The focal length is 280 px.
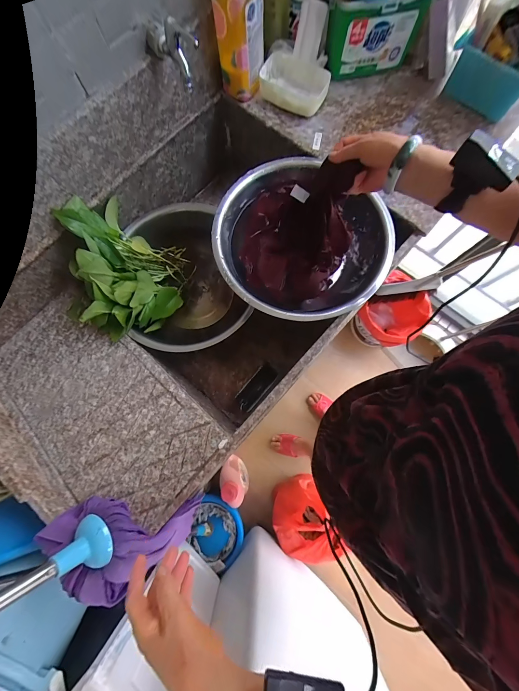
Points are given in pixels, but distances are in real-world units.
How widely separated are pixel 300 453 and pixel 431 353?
739mm

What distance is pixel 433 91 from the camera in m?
0.636

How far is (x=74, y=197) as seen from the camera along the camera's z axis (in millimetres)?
564

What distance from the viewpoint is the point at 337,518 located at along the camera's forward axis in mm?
536

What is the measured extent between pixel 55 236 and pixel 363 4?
757 millimetres

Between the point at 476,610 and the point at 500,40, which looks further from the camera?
the point at 500,40

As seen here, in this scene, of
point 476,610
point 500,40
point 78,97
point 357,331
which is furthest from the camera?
point 357,331

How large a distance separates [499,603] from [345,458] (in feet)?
1.322

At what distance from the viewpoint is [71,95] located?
46.8 centimetres

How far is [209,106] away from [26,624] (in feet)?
3.710

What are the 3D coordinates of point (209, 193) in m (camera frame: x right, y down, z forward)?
(-0.151, -0.455, 0.825)

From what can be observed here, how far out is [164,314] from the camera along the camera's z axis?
66.1cm

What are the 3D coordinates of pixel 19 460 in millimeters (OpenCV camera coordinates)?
(-463, 221, 530)

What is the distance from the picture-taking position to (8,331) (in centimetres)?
66.4

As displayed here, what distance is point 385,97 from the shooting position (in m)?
0.649

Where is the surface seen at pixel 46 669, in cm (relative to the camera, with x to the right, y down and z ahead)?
(-38.2, 58.1, 49.3)

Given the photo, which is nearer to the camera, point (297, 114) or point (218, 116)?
point (297, 114)

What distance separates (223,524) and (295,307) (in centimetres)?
87.2

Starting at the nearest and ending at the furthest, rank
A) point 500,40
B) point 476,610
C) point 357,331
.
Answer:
point 476,610 < point 500,40 < point 357,331

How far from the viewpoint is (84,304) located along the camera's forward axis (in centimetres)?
67.9

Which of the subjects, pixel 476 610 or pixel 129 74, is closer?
pixel 476 610

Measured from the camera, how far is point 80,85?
0.467m

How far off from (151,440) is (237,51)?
0.784 meters
